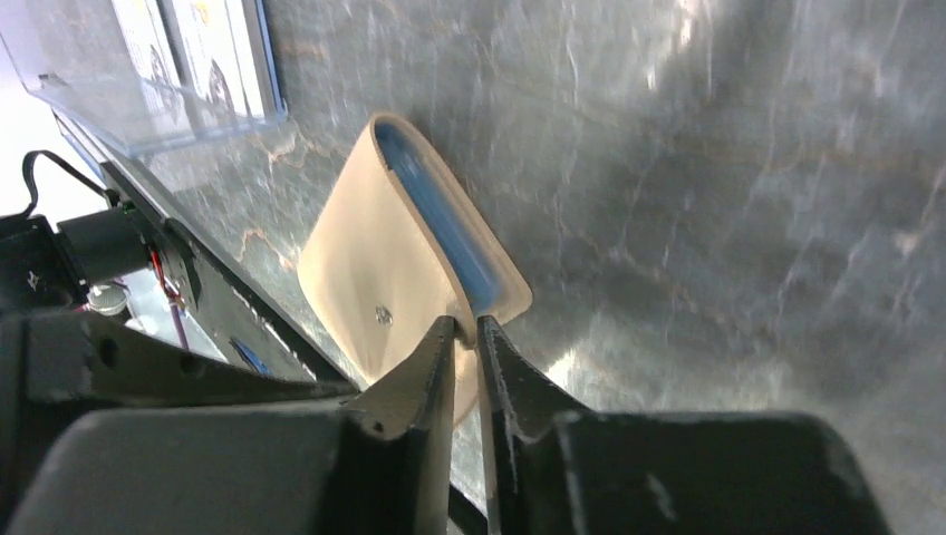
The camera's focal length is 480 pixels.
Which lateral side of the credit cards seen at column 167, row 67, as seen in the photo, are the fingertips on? Right
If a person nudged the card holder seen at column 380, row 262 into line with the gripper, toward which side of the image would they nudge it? Right
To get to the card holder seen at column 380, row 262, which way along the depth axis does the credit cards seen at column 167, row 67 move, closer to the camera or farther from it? Closer
